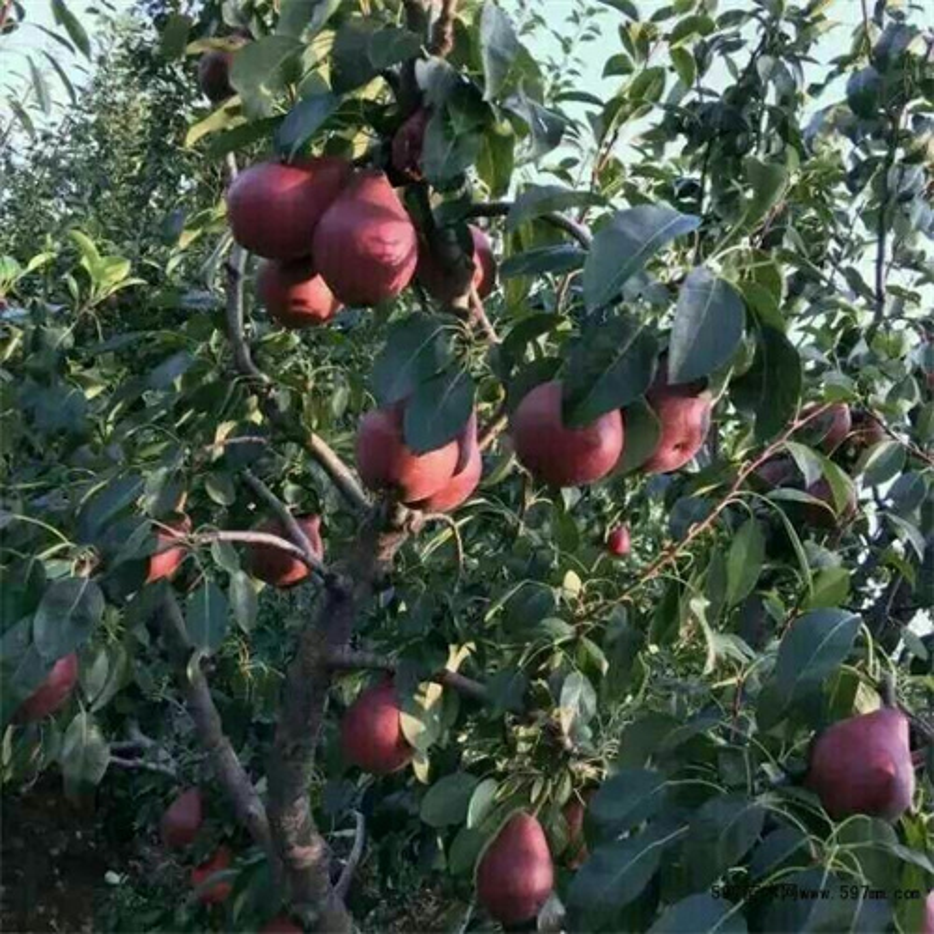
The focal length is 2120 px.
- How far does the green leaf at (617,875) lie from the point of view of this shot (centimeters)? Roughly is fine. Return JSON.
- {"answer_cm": 134}
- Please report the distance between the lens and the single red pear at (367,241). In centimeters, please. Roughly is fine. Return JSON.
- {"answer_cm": 144}
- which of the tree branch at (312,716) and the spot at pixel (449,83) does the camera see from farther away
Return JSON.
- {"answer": "tree branch at (312,716)"}
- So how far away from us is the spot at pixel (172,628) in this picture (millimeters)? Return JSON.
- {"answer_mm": 2079}
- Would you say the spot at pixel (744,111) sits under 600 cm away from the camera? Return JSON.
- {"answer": true}
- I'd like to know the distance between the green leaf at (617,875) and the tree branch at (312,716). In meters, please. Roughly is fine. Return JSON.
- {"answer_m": 0.55}
